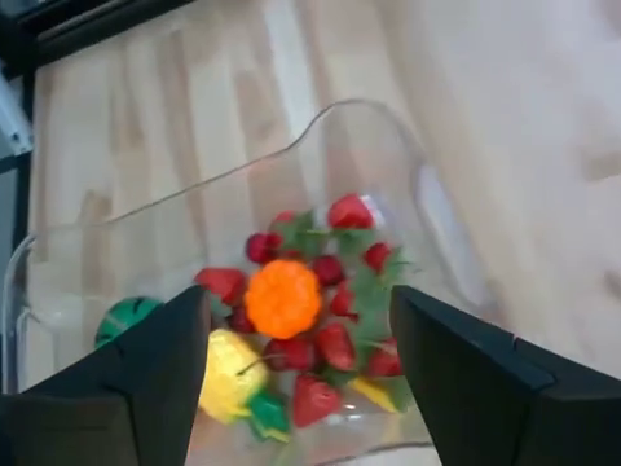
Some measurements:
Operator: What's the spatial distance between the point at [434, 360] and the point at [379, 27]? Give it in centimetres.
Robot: 34.4 cm
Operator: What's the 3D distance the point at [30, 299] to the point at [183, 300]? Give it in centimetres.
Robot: 35.8 cm
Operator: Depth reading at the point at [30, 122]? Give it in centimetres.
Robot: 42.9 cm
